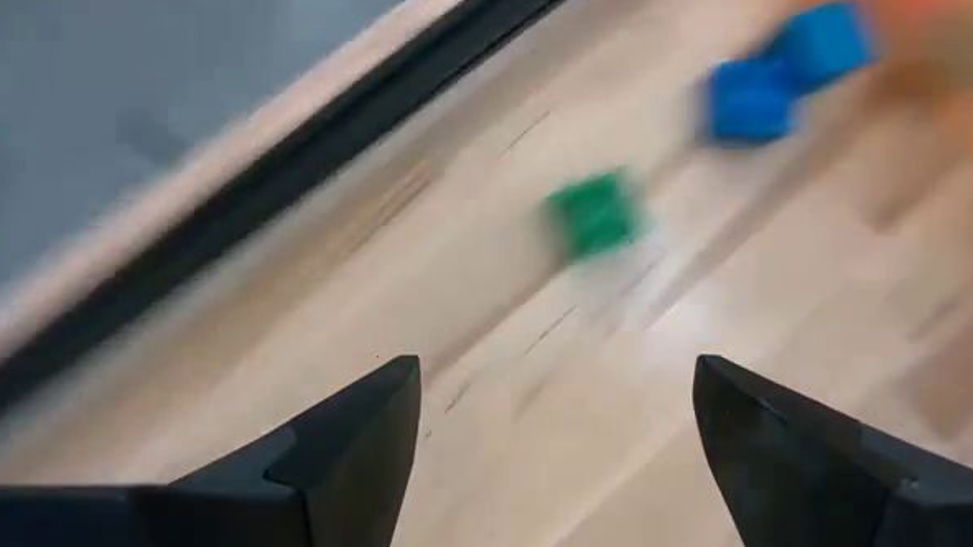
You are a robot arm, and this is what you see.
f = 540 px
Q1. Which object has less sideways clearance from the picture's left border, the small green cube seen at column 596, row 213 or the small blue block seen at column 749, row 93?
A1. The small green cube

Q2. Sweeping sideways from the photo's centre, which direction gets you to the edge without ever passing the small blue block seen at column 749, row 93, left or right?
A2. Left

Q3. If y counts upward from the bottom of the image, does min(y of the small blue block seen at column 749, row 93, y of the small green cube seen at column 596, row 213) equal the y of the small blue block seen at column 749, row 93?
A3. No

